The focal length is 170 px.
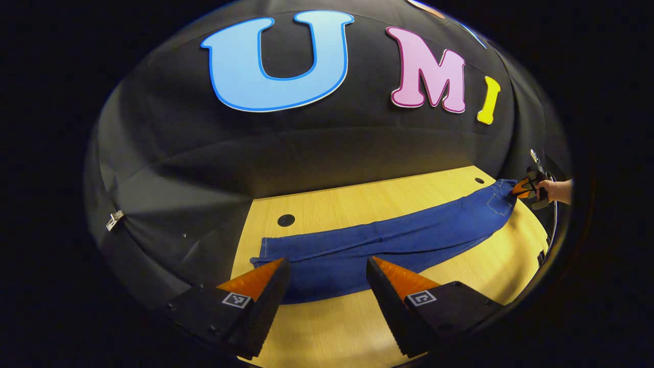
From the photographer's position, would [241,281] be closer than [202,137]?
Yes

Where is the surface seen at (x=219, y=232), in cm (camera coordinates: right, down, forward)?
(-34.4, 16.3, 42.8)

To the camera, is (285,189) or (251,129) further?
(285,189)

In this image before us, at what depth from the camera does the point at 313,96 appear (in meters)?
0.292

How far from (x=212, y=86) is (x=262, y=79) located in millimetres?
114

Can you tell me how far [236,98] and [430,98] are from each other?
0.499 metres

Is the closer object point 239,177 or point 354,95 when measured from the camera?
point 354,95

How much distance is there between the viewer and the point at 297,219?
18.13 inches

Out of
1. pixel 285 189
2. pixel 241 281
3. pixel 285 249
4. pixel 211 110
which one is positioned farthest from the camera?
pixel 285 189

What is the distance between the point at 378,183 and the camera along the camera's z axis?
565 millimetres

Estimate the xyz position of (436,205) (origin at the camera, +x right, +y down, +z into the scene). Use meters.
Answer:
(0.357, 0.064, 0.441)

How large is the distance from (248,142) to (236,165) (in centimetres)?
8.7

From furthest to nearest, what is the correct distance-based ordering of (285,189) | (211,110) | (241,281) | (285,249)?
1. (285,189)
2. (285,249)
3. (211,110)
4. (241,281)

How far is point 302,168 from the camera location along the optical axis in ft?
1.489

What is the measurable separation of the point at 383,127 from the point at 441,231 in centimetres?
35.8

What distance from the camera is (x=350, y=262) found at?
323 millimetres

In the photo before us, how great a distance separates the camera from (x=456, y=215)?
1.250ft

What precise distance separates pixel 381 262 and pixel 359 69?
1.319 feet

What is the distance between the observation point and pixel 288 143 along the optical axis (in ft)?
1.244

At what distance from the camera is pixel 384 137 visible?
0.418 metres

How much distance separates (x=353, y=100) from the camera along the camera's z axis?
0.322 meters

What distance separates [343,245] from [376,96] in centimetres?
41.2

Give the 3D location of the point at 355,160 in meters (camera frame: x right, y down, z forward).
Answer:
(0.085, -0.091, 0.466)
